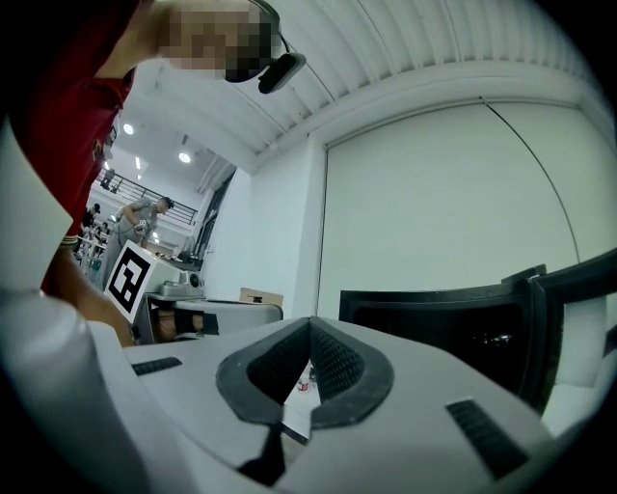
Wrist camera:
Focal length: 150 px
> What's the as-the-crow-flies distance from the point at [280, 223] to the point at [187, 218] in m?
Approx. 7.49 m.
> What's the range from the camera to the point at [331, 118] in m?
Approx. 1.34 m.
> Estimate how far from the lens the point at [321, 178] is. (Unit: m)
Approx. 1.35 m.
> Ranking the point at [280, 223] and the point at [244, 254] by distance from the camera, which comes out farther?
The point at [244, 254].
> Compute the norm of the vector from the point at [244, 254] to the point at [331, 118]. (Unit: m)
Approx. 1.79 m.
> How far back from the lens is the point at [187, 218] in m?
Approx. 5.94 m.
> The point at [382, 143] is how far from the camera in m?
Approx. 1.11 m.
> the depth at the point at [346, 240] in m?
Approx. 1.05 m.
